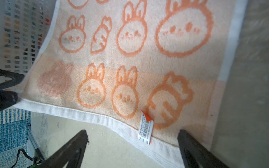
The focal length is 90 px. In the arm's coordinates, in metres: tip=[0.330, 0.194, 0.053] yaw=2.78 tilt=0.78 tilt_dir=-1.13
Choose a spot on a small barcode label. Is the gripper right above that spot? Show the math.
Small barcode label: at (145, 131)
Going straight down, the gripper lands at: (145, 126)
Gap right in the image: about 0.000 m
Gap up in the image: about -0.005 m
Image right, in the arm's axes = (cos(yaw), sin(yaw)) = (cos(2.78), sin(2.78)) = (-0.935, 0.354)
Image up, in the arm's axes = (-sin(yaw), cos(yaw)) = (-0.354, -0.935)
Move = gap right * image right + gap up * image up = 0.000 * (-0.935, 0.354) + (-0.005) * (-0.354, -0.935) = (0.002, 0.005) m
Target = tip + move = (0.330, 0.194) + (0.002, 0.005) = (0.332, 0.199) m
Distance to move = sqrt(0.002^2 + 0.005^2) = 0.005 m
Lined up (within 0.02 m)? 0.005 < 0.02, so yes
